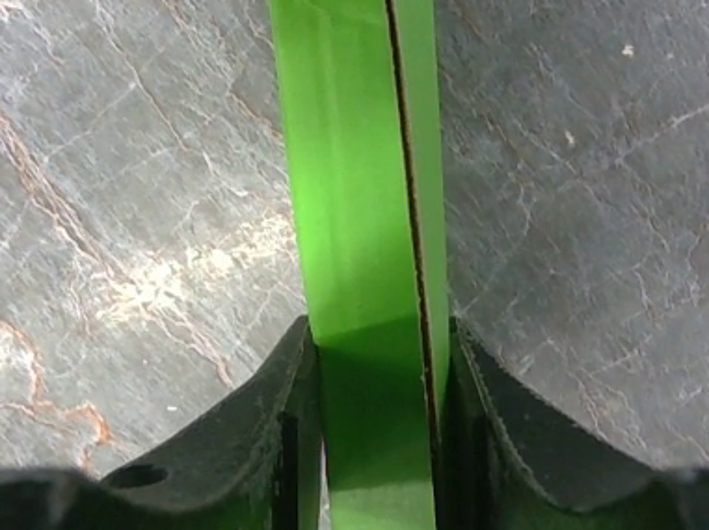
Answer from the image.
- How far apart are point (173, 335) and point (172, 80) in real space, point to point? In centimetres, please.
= 7.2
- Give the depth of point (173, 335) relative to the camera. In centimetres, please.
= 21.2
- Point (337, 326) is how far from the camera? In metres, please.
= 0.125
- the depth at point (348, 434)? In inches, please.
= 5.2
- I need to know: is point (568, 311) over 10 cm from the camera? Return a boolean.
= true
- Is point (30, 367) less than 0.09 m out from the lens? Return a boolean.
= false
